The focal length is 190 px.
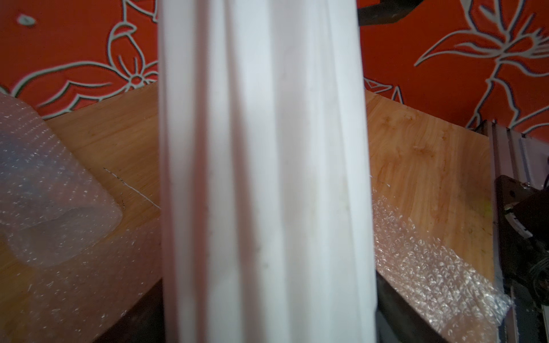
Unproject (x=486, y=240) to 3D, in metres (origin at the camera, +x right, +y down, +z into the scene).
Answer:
(0.293, 0.098, 0.269)

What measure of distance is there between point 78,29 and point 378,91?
72.6 centimetres

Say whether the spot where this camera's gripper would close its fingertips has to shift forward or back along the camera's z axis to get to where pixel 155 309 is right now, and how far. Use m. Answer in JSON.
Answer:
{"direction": "back", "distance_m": 0.027}

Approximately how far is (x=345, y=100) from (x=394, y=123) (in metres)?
0.458

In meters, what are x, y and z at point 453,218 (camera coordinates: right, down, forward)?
(0.263, 0.074, 0.288)

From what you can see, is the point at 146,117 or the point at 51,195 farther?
the point at 146,117

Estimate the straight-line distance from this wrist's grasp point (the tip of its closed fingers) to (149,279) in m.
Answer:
0.192

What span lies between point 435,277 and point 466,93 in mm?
478

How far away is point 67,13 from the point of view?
336mm

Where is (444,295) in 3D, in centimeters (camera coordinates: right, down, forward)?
(19.0, 13.9, 21.9)

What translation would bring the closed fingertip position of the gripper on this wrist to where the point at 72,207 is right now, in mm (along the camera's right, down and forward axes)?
(-209, -10, 100)

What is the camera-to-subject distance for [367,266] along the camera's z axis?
0.214 feet

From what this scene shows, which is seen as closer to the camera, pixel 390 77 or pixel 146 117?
pixel 146 117

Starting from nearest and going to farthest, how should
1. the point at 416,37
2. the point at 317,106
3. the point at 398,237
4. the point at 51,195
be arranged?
1. the point at 317,106
2. the point at 51,195
3. the point at 398,237
4. the point at 416,37

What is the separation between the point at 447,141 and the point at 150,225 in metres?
0.566

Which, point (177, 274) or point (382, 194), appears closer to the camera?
point (177, 274)

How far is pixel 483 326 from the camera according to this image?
7.94 inches

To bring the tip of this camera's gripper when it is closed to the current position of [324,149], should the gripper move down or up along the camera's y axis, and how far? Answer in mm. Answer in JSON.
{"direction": "up", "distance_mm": 55}

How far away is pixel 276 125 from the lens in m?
0.055

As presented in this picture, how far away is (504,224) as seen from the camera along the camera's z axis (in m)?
0.279

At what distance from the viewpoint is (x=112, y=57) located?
40.8 cm

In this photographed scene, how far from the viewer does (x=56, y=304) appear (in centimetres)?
19.0

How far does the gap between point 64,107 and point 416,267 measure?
65.0 cm

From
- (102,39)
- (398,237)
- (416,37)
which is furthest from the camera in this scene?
(416,37)

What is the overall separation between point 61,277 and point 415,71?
0.766 m

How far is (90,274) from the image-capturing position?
0.209 m

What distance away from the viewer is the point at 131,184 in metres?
0.285
